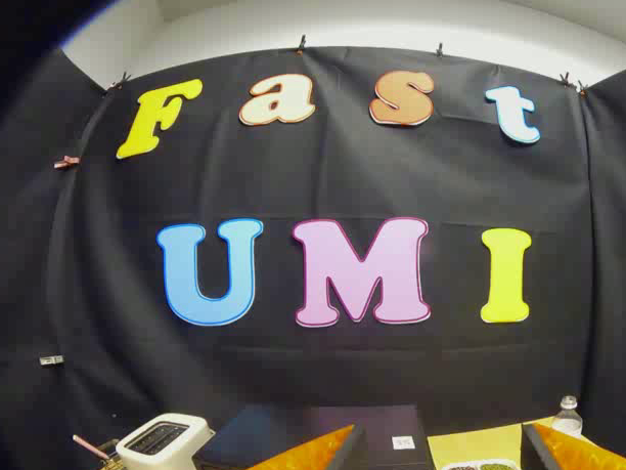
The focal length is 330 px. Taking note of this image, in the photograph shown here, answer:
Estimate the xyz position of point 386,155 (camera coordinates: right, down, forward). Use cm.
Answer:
(19.6, -27.1, 94.9)

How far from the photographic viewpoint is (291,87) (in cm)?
103.7

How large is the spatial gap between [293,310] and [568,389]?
0.93 metres

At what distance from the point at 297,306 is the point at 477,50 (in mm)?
1255

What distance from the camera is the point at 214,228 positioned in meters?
0.95

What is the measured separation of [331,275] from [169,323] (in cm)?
51.3

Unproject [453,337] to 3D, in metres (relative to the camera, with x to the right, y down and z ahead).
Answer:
(0.376, 0.321, 0.817)

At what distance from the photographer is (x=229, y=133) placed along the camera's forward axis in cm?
101.3

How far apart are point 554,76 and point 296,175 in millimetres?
1135

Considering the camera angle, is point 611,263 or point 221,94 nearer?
point 611,263

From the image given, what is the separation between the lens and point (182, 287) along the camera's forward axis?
919 mm

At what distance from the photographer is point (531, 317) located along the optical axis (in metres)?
0.81

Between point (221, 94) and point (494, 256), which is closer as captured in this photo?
point (494, 256)

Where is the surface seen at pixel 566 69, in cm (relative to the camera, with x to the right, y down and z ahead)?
(95.4, -92.4, 99.7)

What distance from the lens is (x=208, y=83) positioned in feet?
3.53

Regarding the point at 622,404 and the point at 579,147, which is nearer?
the point at 622,404

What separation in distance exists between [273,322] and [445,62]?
1137mm

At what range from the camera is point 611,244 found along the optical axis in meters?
0.76

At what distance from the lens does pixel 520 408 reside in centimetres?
74.1

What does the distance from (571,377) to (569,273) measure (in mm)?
411

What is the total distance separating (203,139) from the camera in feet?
3.34
